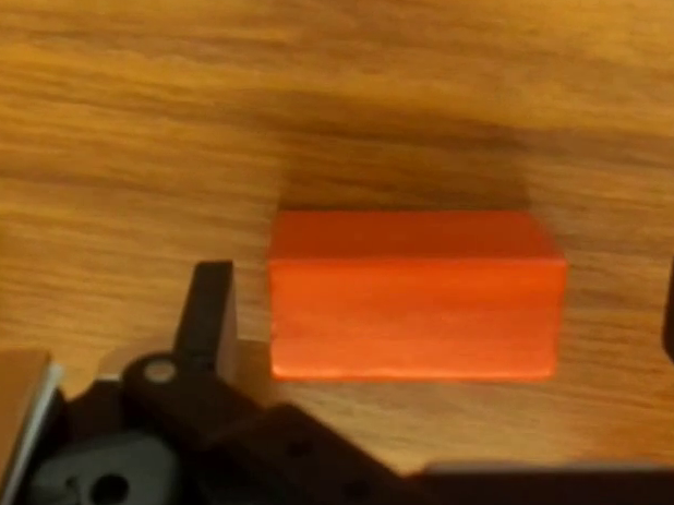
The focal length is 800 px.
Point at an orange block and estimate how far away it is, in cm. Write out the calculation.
Position in the image: (413, 291)
Edge pixels: (271, 295), (562, 295)
Apparent size = 562 − 271 = 291 px
Physical size ≈ 5.8 cm
Depth = focal length × physical size ÷ apparent size = 800 × 5.8 ÷ 291 = 15.9 cm
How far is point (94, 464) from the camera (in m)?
0.106
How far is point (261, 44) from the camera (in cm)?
17.5
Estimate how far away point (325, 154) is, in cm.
18.4
